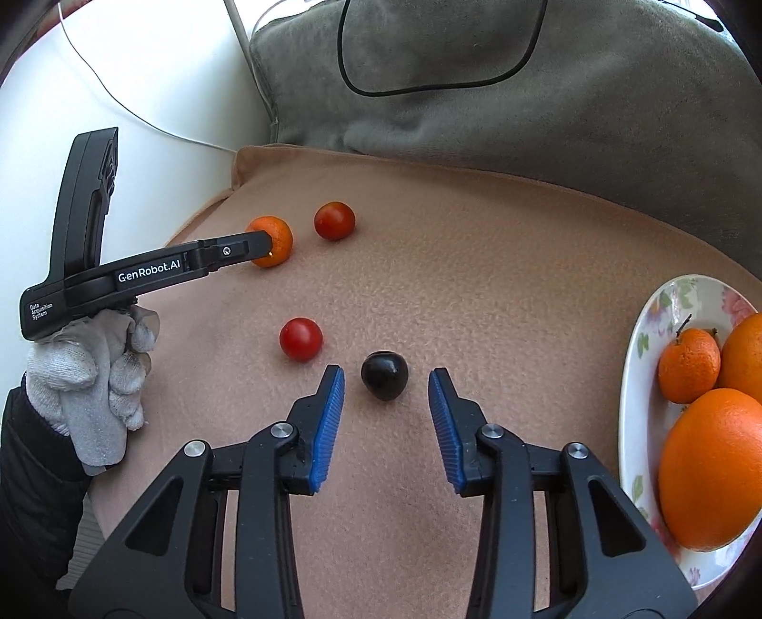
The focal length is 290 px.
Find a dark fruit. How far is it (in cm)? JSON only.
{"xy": [385, 370], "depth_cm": 12.9}
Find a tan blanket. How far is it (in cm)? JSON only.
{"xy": [517, 284], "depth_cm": 16.1}
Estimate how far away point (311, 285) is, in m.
0.201
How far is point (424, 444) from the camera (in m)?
0.122
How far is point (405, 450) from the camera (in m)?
0.122
